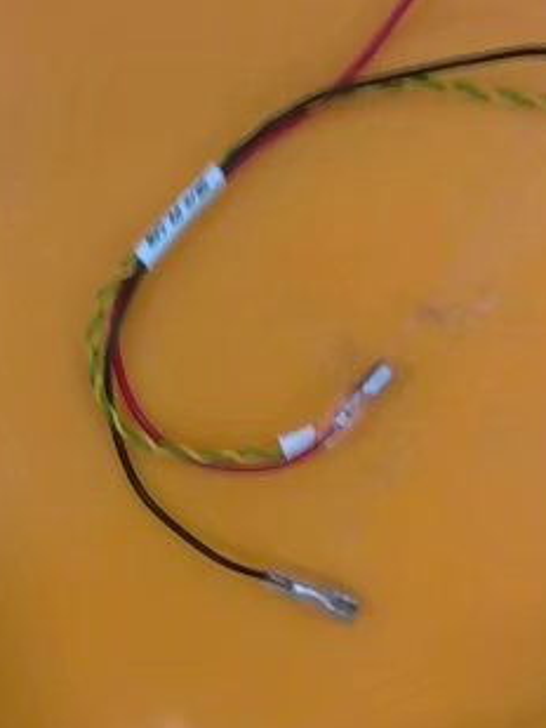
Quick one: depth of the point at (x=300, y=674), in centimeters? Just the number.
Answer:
21.3
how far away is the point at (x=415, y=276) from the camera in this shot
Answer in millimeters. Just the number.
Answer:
197
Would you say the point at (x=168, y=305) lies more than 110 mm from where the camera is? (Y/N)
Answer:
Y
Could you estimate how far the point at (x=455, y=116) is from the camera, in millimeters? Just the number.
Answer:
192
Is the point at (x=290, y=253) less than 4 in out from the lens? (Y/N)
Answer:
N
